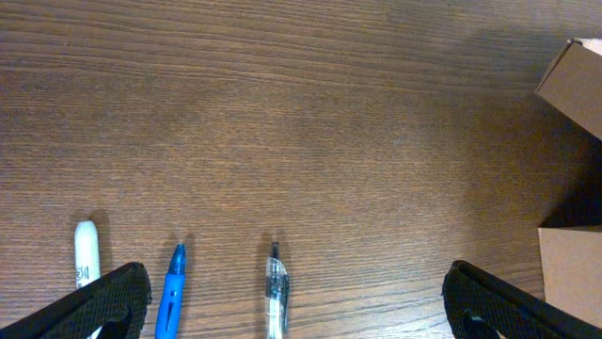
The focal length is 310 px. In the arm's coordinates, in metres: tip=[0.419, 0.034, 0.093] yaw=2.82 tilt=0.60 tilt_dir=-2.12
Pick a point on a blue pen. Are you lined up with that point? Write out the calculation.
Blue pen: pixel (167, 316)
Going straight down, the gripper lands at: (275, 242)
Error right in the image ≈ -0.060 m
Error up in the image ≈ -0.040 m
Image right, in the arm's axes = (cos(yaw), sin(yaw)) = (cos(2.82), sin(2.82)) = (-0.949, 0.316)
Image up, in the arm's axes = (-sin(yaw), cos(yaw)) = (-0.316, -0.949)
Move = error right × image right + error up × image up = -0.060 × (-0.949, 0.316) + (-0.040) × (-0.316, -0.949) = (0.070, 0.019) m
New position = tip + move = (0.419, 0.034) + (0.070, 0.019) = (0.489, 0.053) m
Length of the move = √(0.070² + 0.019²) = 0.073 m
Lined up (within 0.02 m)? 0.073 ≥ 0.02, so no
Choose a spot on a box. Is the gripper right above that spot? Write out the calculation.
Box: pixel (569, 88)
Going straight down, the gripper lands at: (275, 242)
Error right in the image ≈ 0.196 m
Error up in the image ≈ 0.107 m
Image right, in the arm's axes = (cos(yaw), sin(yaw)) = (cos(2.82), sin(2.82)) = (-0.949, 0.316)
Image up, in the arm's axes = (-sin(yaw), cos(yaw)) = (-0.316, -0.949)
Move = error right × image right + error up × image up = 0.196 × (-0.949, 0.316) + 0.107 × (-0.316, -0.949) = (-0.220, -0.040) m
New position = tip + move = (0.419, 0.034) + (-0.220, -0.040) = (0.199, -0.006) m
Length of the move = √((-0.220)² + (-0.040)²) = 0.224 m
Lined up (within 0.02 m)? 0.224 ≥ 0.02, so no
